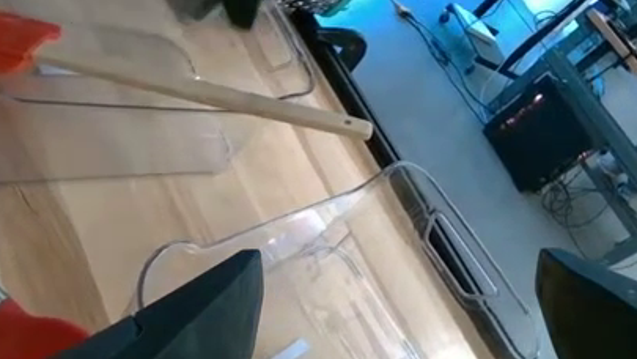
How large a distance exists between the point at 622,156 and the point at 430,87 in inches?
42.59

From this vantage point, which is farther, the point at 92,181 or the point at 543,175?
the point at 543,175

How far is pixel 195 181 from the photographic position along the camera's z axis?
40.2 centimetres

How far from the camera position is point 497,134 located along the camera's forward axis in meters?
2.853

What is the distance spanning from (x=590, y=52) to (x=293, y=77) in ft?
9.181

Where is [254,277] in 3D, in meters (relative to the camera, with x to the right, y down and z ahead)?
(-0.012, 0.019, 0.101)

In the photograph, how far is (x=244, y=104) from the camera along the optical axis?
1.113ft

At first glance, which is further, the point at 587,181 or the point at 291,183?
the point at 587,181

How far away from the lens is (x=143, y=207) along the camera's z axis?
1.195 feet

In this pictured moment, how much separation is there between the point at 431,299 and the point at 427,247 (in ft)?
0.201

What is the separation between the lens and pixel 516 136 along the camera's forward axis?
2.777 metres

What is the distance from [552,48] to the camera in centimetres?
278.1

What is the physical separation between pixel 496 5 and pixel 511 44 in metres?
0.348

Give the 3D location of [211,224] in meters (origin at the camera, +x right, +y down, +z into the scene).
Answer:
(-0.079, 0.033, 0.389)

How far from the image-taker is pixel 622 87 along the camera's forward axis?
2.744 m

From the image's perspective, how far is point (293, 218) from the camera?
44.0 centimetres

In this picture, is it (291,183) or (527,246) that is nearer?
(291,183)

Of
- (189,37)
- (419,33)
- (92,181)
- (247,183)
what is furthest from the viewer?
(419,33)

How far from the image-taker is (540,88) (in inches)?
106.53

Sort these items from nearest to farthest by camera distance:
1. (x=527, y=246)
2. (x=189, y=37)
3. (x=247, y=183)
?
(x=247, y=183) < (x=189, y=37) < (x=527, y=246)

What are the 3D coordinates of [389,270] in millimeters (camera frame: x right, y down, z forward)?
(67, 84, 473)

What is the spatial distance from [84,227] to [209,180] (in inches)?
4.15

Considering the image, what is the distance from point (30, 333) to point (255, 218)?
189 mm
